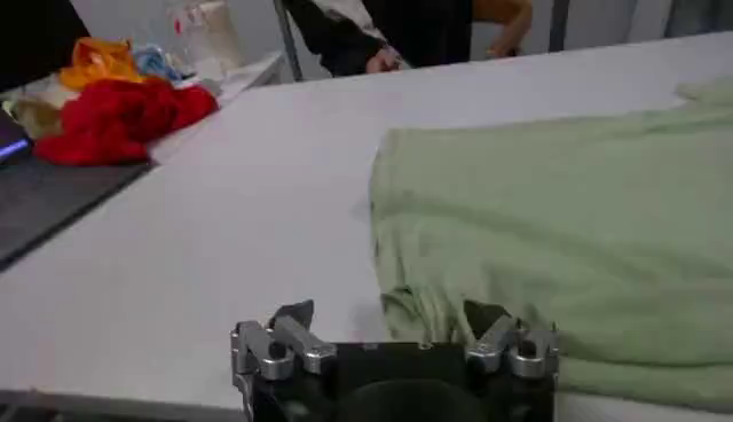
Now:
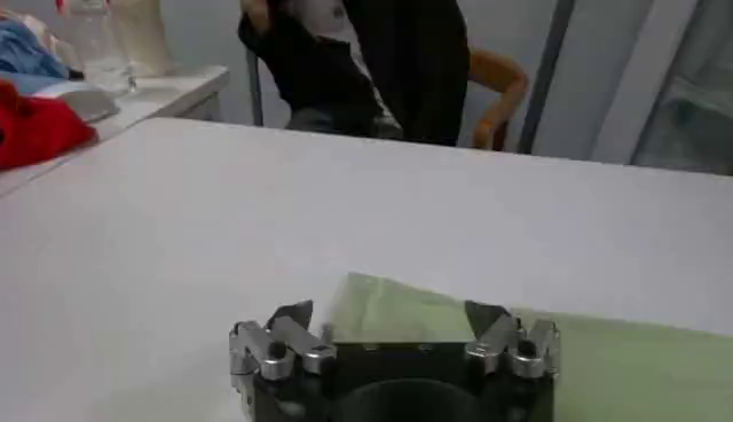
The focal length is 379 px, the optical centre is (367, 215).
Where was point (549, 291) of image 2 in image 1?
[503, 121]
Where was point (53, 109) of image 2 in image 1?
[194, 91]
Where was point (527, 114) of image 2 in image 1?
[550, 44]
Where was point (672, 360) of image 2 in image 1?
[566, 133]
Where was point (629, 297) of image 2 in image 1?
[553, 115]
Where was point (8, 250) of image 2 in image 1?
[207, 155]
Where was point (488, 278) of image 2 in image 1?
[467, 121]
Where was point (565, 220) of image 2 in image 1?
[525, 89]
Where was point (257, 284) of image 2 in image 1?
[337, 145]
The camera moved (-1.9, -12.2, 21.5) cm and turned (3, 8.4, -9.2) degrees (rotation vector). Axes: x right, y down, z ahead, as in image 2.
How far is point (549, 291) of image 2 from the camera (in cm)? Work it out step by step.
Match in image 1: (503, 121)
Lens distortion: small
Corrected for the turn = (503, 121) rotated by (-3, -8.4, 9.2) degrees = (453, 163)
Disparity in y = 163 - 291 = -128 px
Pixels from centre = 163 - 215 = -52 px
Depth = (focal length * move down - pixels from centre * move ahead) / disparity = (379 * (-12.2) - (-52) * 21.5) / (-128) = (-4623.8 - (-1118)) / (-128) = -3505.8 / (-128) = 27.4 cm
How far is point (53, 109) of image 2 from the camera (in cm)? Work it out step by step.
Match in image 1: (194, 91)
Lens distortion: small
Corrected for the turn = (194, 91) rotated by (-3, -8.4, 9.2) degrees = (148, 72)
Disparity in x = 148 - 53 = 95 px
Pixels from centre = 148 - 367 = -219 px
Depth = (focal length * move right - pixels from centre * move ahead) / disparity = (379 * (-1.9) - (-219) * 21.5) / 95 = (-720.1 - (-4708.5)) / 95 = 3988.4 / 95 = 42.0 cm
